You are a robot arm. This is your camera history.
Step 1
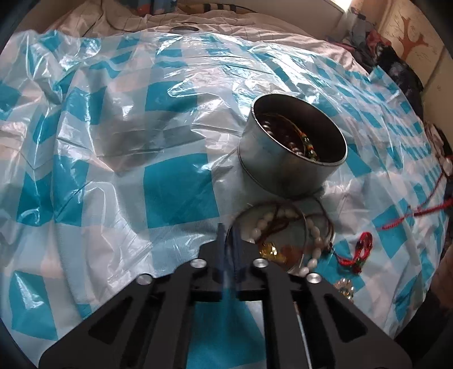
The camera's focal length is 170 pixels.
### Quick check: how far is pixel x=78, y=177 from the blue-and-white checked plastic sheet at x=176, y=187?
3.3 in.

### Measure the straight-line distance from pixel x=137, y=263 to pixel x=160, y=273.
0.7 in.

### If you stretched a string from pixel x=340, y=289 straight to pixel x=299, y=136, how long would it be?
6.0 in.

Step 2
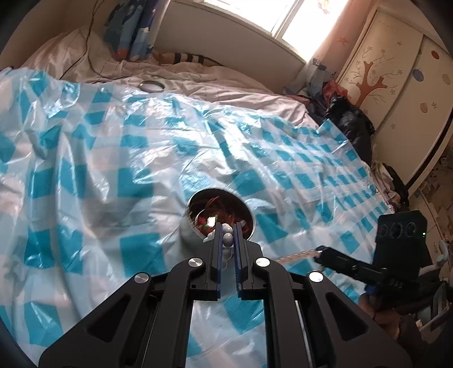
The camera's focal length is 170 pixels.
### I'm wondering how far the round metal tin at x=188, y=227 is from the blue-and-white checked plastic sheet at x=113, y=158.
6.8 in.

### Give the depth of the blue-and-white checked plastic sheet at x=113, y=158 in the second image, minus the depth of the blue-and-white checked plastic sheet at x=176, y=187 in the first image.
4.5 in.

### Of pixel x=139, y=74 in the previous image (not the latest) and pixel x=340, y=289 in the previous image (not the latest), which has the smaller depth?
Pixel x=340, y=289 in the previous image (not the latest).

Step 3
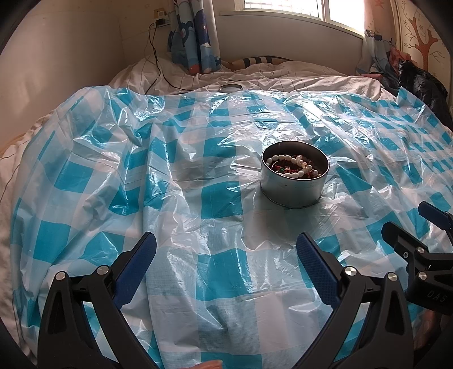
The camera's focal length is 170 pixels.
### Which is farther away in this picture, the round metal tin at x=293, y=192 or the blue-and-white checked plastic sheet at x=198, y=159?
The blue-and-white checked plastic sheet.

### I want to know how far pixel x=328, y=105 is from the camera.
17.9 in.

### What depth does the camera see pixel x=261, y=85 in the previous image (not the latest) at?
39.0 in.

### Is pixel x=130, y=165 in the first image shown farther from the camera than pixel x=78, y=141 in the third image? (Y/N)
N.

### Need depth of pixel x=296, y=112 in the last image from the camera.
16.9 in.

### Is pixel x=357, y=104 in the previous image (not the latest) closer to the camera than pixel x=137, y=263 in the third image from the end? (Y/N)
N.

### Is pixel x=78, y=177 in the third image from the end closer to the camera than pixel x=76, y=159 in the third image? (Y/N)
Y.

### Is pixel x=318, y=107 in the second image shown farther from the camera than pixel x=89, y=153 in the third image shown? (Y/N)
Y.

